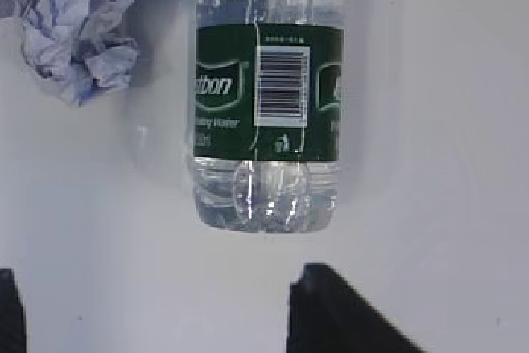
Input: Would the waste paper at (78,2) remain out ahead of the end effector after it moves 32 centimeters forward?
Output: nope
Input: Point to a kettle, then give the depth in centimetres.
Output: kettle not visible
